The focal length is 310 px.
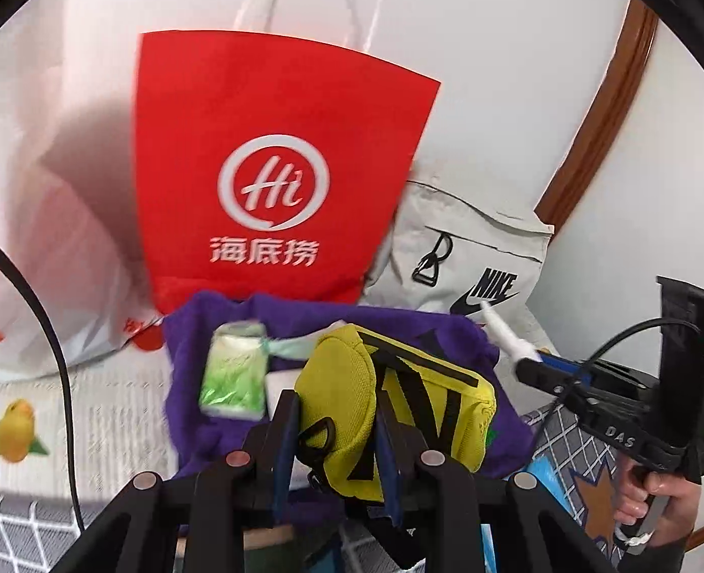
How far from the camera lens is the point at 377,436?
95 millimetres

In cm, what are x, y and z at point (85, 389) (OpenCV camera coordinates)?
(-24.1, 8.6, 19.2)

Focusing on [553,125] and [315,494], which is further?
[553,125]

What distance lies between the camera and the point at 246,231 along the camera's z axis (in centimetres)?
24.9

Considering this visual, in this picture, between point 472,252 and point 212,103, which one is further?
point 472,252

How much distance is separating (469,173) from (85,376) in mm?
499

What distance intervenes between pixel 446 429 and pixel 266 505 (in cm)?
10.3

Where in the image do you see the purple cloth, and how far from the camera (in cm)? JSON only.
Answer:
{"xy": [189, 340], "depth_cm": 23.9}

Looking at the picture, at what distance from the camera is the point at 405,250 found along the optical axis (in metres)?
0.351

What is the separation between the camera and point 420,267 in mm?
345

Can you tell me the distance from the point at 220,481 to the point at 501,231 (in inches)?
16.49

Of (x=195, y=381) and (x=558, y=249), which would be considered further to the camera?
(x=558, y=249)

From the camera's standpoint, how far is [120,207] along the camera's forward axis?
0.911 feet

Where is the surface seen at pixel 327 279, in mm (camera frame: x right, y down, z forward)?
(-25, -7, 312)

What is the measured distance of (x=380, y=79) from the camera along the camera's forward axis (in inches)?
7.61

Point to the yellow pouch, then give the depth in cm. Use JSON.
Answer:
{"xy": [340, 382], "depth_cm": 11.1}

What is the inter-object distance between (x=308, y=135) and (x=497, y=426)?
339 millimetres

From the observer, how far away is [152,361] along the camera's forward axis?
242 millimetres

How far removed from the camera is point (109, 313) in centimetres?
21.5
